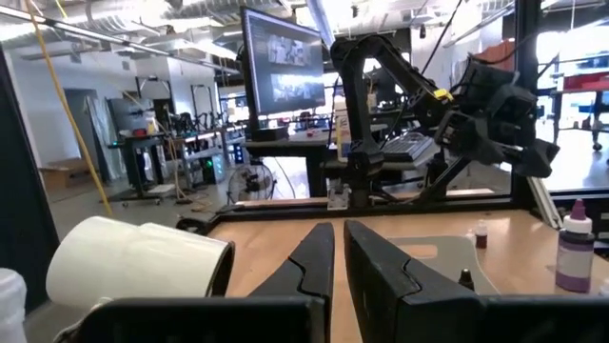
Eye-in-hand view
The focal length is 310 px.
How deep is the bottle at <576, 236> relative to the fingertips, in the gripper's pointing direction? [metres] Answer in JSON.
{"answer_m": 0.242}
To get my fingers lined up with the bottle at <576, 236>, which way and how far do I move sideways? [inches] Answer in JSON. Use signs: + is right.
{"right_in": 13.0}
